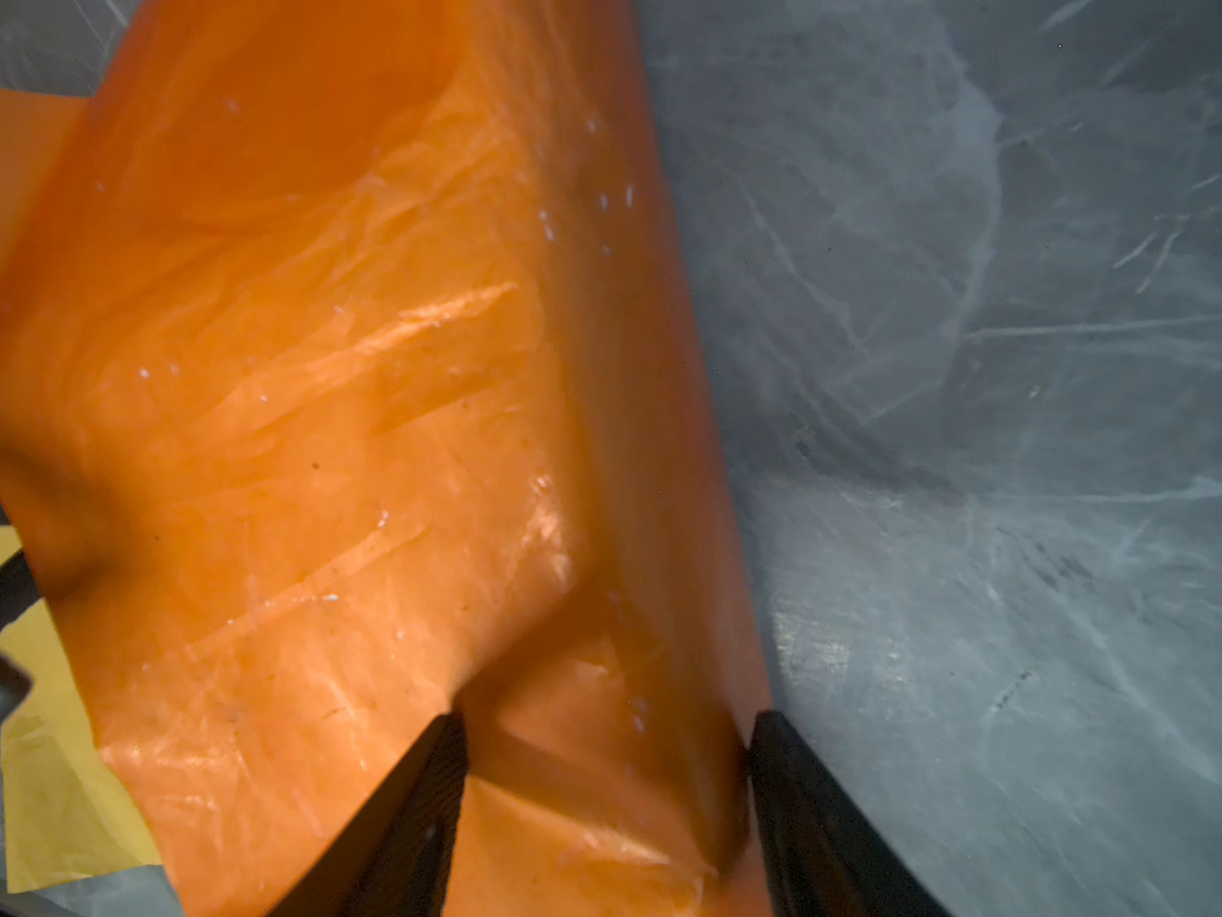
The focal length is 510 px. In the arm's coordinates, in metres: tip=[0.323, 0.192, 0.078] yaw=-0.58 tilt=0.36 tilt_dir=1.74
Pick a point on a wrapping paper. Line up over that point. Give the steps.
Wrapping paper: pixel (329, 396)
Going straight down, the gripper lands at: (610, 741)
Offset right in the picture ≈ -0.046 m
Offset up in the picture ≈ 0.059 m
Picture right, in the arm's axes = (cos(yaw), sin(yaw)) = (cos(-0.58), sin(-0.58)) = (0.836, -0.548)
Picture up, in the arm's axes = (-sin(yaw), cos(yaw)) = (0.548, 0.836)
Move = offset right × picture right + offset up × picture up = -0.046 × (0.836, -0.548) + 0.059 × (0.548, 0.836) = (-0.006, 0.075) m
Target = tip + move = (0.323, 0.192) + (-0.006, 0.075) = (0.317, 0.267) m
Length of the move = √((-0.006)² + 0.075²) = 0.075 m
Lined up before the move (within 0.02 m)? 0.075 ≥ 0.02, so no
